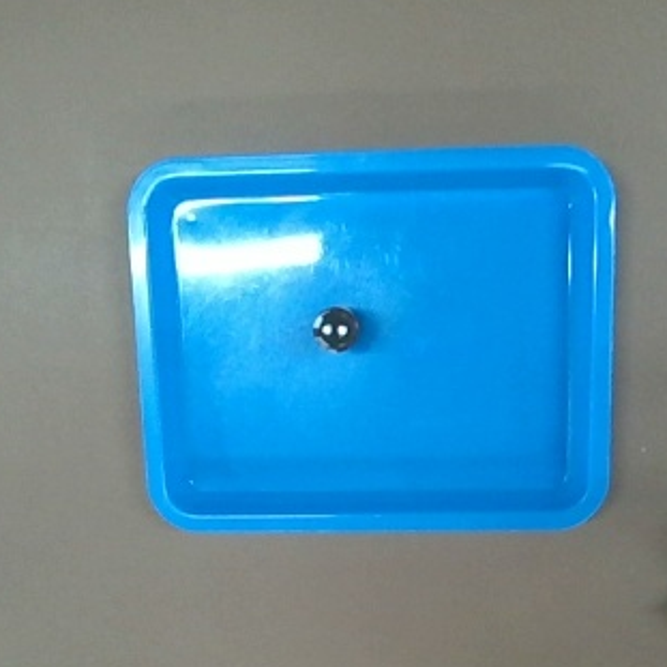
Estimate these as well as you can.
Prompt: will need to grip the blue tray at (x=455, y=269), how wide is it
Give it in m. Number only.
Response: 0.332

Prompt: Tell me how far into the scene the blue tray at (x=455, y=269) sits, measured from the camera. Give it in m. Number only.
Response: 0.597

